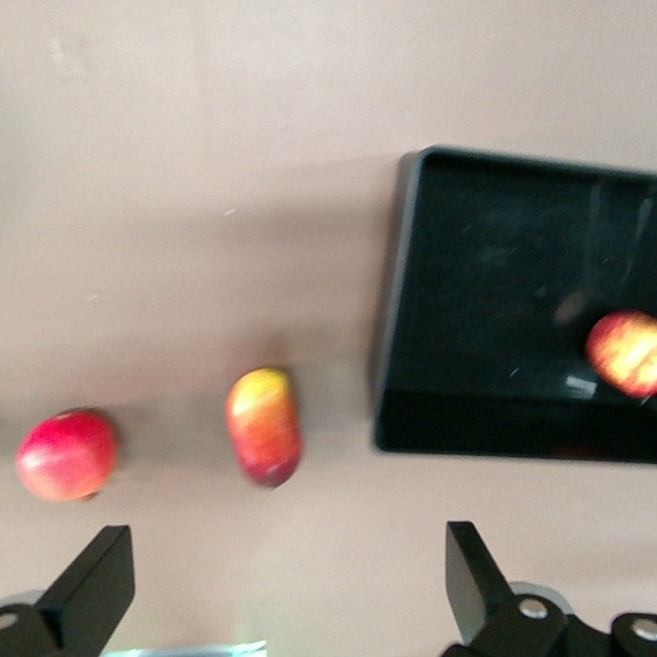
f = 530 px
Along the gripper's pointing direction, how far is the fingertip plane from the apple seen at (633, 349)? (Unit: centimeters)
29.8
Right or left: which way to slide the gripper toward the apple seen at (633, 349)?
right
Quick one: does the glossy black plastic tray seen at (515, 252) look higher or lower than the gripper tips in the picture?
higher
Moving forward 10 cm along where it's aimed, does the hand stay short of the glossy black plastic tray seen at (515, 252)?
yes
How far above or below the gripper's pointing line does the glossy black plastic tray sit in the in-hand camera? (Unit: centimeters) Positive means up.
10.8
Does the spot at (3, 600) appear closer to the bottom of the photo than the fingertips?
yes
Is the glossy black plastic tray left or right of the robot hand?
right
